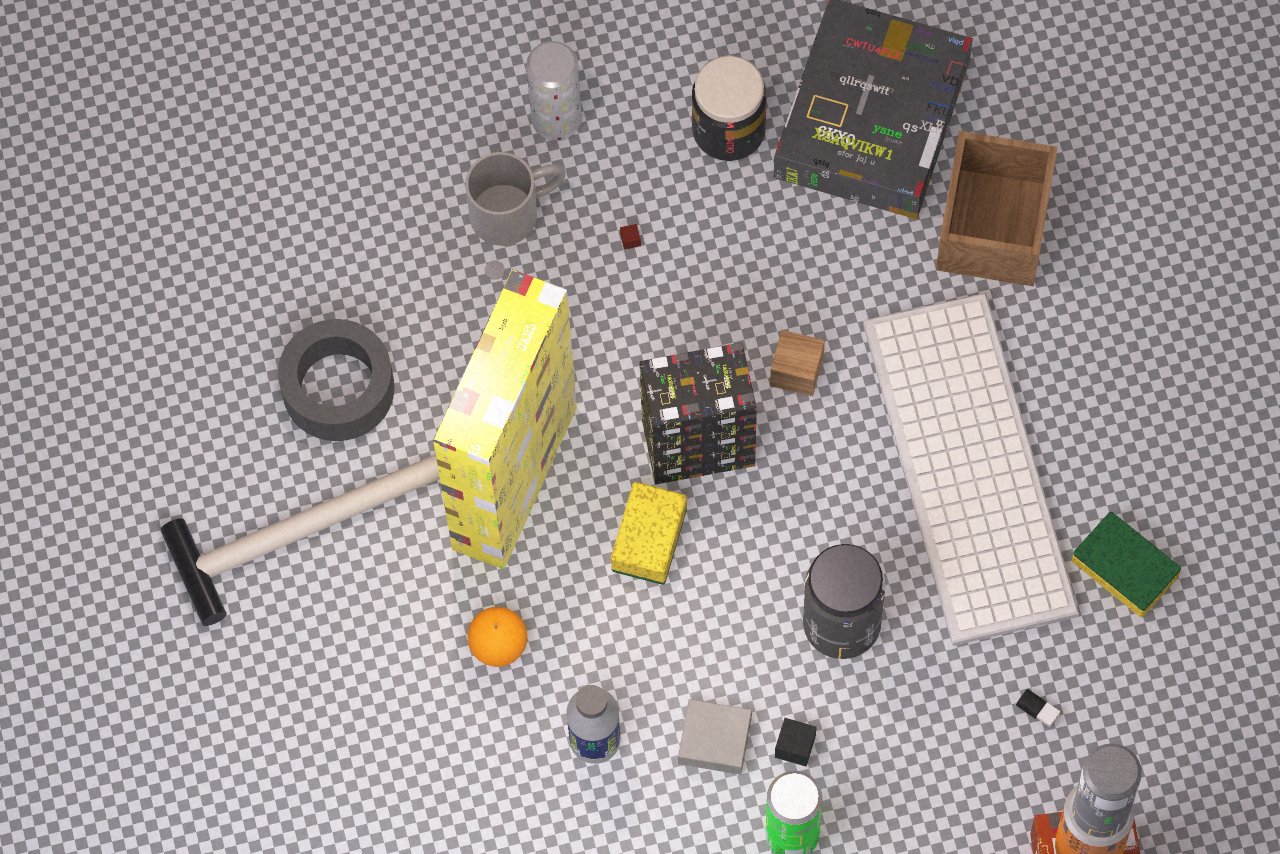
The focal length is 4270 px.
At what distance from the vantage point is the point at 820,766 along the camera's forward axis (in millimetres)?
4212

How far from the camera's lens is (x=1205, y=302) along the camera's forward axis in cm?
438.5

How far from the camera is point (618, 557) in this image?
425.3 centimetres

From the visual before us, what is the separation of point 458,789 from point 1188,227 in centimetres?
95.8

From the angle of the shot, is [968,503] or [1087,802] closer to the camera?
[1087,802]

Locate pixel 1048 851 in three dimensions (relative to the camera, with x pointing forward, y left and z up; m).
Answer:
(4.107, -0.393, -0.409)

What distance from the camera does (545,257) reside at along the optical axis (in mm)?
4416

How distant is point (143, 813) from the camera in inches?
165.61

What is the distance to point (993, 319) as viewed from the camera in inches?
172.01

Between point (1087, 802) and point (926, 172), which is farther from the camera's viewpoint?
point (926, 172)

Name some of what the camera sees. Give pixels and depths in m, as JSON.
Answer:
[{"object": "sponge", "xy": [649, 533], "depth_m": 4.261}, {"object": "box", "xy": [507, 419], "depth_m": 4.020}]

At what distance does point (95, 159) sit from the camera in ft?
14.650

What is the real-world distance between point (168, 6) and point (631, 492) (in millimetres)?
753

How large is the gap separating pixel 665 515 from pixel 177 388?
0.525 meters

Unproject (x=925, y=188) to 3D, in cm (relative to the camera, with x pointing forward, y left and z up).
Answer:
(441.0, -29.5, 24.7)

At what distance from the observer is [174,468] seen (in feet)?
14.233

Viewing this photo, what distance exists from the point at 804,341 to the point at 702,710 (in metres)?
0.400
